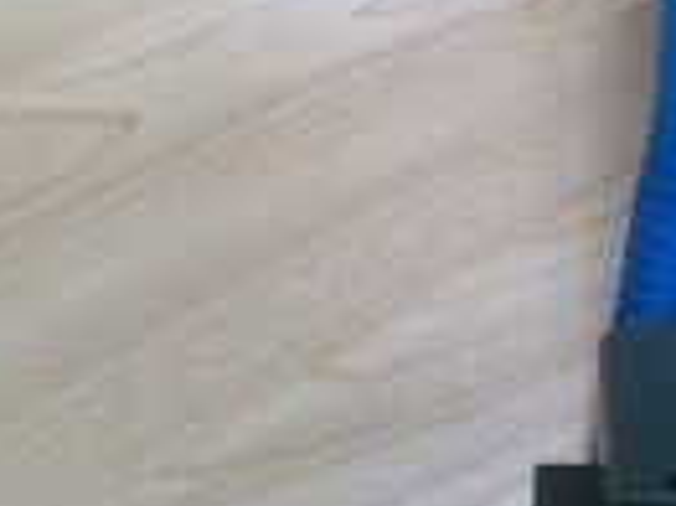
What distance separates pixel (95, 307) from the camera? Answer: It's roughly 15.1 cm from the lens.
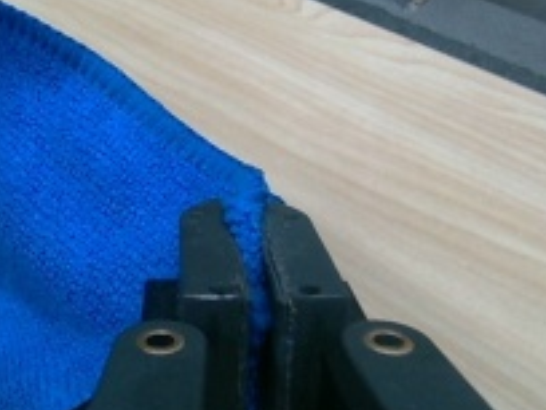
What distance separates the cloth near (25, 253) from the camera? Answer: It's roughly 12.5 cm from the lens.
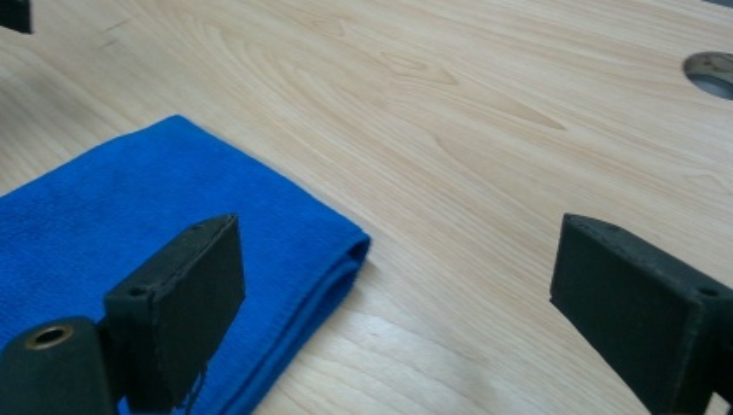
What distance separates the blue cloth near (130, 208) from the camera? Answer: It's roughly 17.7 cm from the lens.
